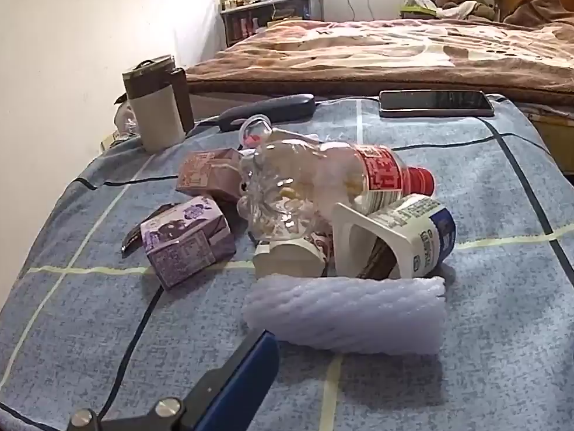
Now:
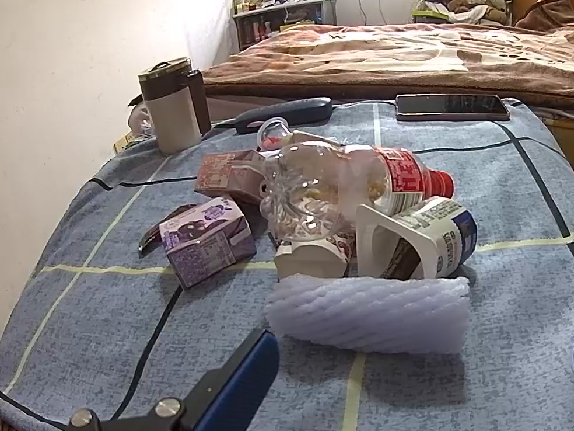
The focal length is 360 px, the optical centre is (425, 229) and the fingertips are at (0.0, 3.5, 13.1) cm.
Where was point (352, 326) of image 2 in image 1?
[328, 327]
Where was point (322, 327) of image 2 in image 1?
[298, 328]
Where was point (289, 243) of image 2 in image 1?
[267, 242]
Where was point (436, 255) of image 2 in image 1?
[412, 254]
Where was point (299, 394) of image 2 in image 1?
[277, 395]
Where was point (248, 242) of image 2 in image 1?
[228, 241]
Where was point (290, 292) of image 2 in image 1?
[267, 292]
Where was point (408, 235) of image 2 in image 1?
[384, 234]
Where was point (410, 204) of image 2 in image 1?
[388, 202]
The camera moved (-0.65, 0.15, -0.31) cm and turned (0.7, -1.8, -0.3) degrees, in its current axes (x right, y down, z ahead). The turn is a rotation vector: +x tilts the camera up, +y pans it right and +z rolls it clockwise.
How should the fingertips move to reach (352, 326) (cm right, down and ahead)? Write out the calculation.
Same point in image 1: (328, 327)
Lens distortion: too large to triangulate
Estimated depth: about 17.4 cm
Right of the camera: about -3.7 cm
Down from the camera: about 4.9 cm
From the fingertips = (right, down, depth) - fingertips = (-3.7, 4.9, 17.4) - (0.0, 3.5, 13.1) = (-3.7, 1.4, 4.3) cm
Is that point where the fingertips would close? no
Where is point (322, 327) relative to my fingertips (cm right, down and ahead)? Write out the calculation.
Same point in image 1: (298, 328)
Lens distortion: too large to triangulate
Estimated depth: about 17.7 cm
Right of the camera: about -5.4 cm
Down from the camera: about 5.1 cm
From the fingertips = (right, down, depth) - fingertips = (-5.4, 5.1, 17.7) - (0.0, 3.5, 13.1) = (-5.4, 1.6, 4.6) cm
Is that point where the fingertips would close? no
